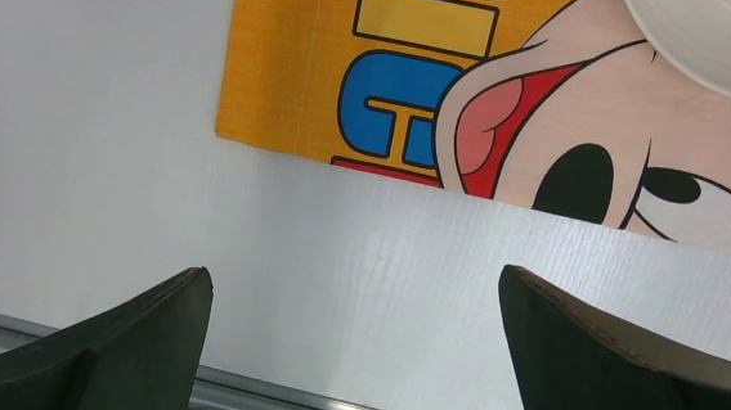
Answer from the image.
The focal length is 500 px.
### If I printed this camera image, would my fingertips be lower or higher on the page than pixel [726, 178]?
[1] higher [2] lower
[2] lower

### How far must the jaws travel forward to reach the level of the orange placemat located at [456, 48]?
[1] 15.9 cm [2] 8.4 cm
[1] 15.9 cm

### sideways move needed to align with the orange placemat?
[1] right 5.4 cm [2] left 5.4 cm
[1] right 5.4 cm

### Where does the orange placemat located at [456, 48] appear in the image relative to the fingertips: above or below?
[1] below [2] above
[2] above

